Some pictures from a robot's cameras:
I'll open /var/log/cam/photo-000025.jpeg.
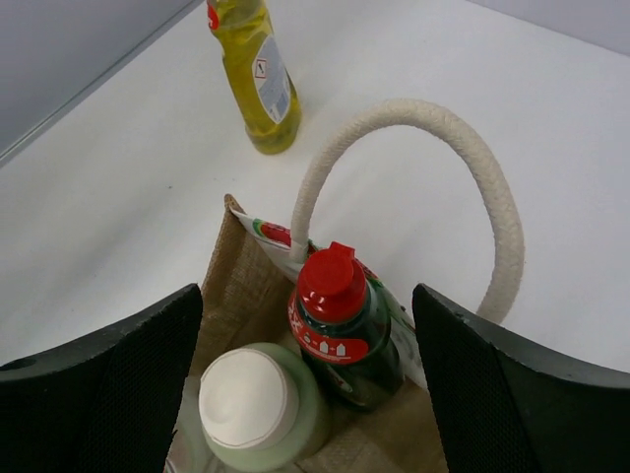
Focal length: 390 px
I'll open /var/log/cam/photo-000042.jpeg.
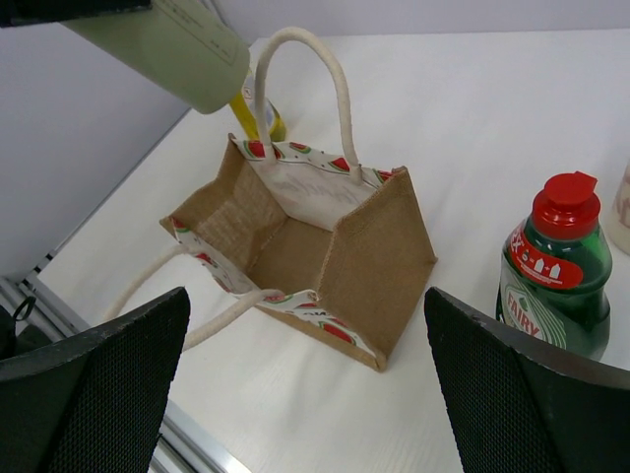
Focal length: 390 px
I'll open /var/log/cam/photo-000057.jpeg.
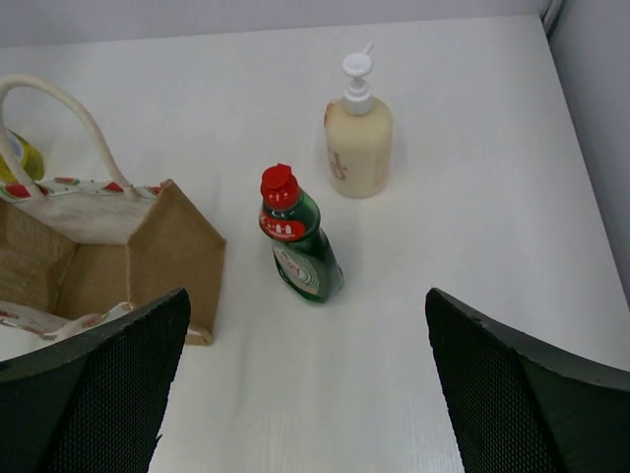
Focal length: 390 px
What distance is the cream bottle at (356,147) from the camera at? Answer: In camera coordinates, the cream bottle at (356,147) has a depth of 41.8 cm.
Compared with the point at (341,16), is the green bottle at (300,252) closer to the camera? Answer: yes
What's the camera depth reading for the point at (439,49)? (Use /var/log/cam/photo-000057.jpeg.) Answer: The photo places the point at (439,49) at a depth of 62.2 cm.
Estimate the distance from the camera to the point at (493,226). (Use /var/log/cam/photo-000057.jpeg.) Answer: The photo places the point at (493,226) at a depth of 47.4 cm.
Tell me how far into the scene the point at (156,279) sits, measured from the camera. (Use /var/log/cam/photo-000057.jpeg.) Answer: The camera is separated from the point at (156,279) by 35.7 cm.
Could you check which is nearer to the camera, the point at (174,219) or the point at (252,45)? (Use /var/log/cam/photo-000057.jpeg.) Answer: Comparing how far the point at (174,219) and the point at (252,45) are from the camera, the nearer is the point at (174,219).
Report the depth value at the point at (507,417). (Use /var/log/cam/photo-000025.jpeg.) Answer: As far as I can tell, the point at (507,417) is 7.8 cm from the camera.
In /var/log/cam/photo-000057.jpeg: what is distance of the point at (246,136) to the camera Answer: The camera is separated from the point at (246,136) by 58.4 cm.
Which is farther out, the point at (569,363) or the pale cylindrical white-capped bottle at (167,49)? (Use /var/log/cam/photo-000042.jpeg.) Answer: Of the point at (569,363) and the pale cylindrical white-capped bottle at (167,49), the more distant from the viewpoint is the pale cylindrical white-capped bottle at (167,49).
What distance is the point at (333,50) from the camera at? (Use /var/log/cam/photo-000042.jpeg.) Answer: The z-distance from the camera to the point at (333,50) is 76.0 cm.
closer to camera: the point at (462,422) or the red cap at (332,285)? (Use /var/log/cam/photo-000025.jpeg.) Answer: Depth-wise, of the point at (462,422) and the red cap at (332,285), the nearer is the point at (462,422).
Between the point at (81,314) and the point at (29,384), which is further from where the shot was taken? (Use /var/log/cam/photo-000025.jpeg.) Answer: Of the point at (29,384) and the point at (81,314), the one with the larger depth is the point at (81,314).
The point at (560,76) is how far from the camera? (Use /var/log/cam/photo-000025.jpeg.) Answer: The camera's distance to the point at (560,76) comes out to 43.7 cm.
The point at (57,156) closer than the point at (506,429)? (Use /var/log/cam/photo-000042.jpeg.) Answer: no
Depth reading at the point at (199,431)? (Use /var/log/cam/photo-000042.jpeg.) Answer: From where the picture was taken, the point at (199,431) is about 41.0 cm away.
